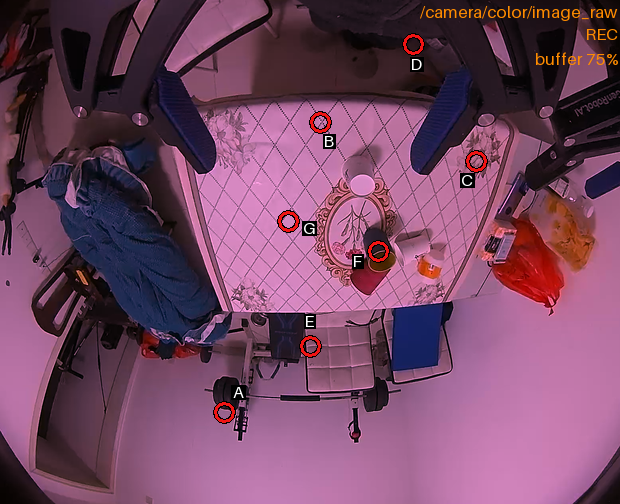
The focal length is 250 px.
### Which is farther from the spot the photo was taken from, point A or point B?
point A

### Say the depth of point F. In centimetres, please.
roughly 56.9 cm

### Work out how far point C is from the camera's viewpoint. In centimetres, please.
roughly 50.8 cm

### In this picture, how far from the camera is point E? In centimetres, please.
roughly 142.5 cm

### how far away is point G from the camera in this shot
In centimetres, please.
roughly 63.7 cm

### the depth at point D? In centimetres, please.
roughly 80.4 cm

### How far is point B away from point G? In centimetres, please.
roughly 26.6 cm

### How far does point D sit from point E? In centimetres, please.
roughly 178.5 cm

